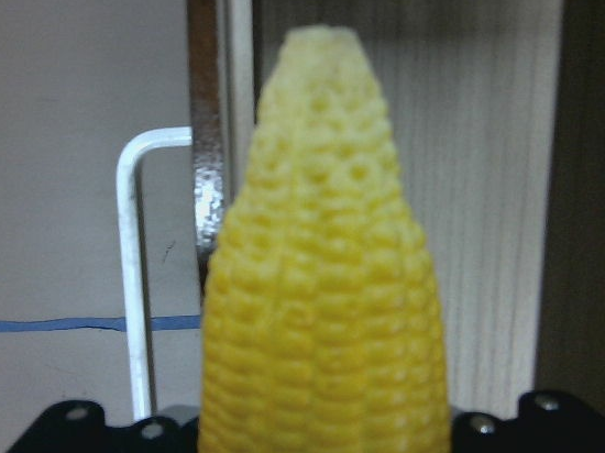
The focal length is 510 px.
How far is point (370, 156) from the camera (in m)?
0.101
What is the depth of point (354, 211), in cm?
9.7
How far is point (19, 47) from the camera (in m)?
0.333
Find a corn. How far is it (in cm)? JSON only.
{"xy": [325, 339], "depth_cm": 9.4}
